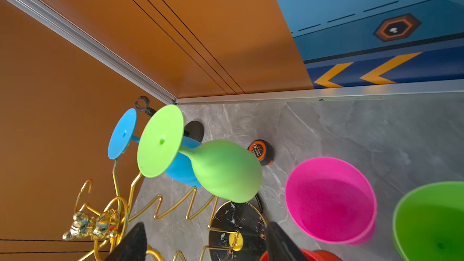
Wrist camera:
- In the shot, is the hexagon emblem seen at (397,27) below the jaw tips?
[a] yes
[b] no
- b
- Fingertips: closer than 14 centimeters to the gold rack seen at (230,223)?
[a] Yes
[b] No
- b
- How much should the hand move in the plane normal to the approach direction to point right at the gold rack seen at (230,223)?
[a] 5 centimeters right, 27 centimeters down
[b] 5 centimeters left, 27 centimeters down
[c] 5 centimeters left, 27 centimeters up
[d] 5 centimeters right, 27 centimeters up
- a
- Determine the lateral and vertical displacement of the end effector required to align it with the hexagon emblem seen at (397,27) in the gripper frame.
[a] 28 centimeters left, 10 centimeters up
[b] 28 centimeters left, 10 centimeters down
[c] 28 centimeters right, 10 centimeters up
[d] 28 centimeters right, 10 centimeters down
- c
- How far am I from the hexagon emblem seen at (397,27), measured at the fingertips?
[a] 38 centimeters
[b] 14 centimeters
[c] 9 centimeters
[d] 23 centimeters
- a
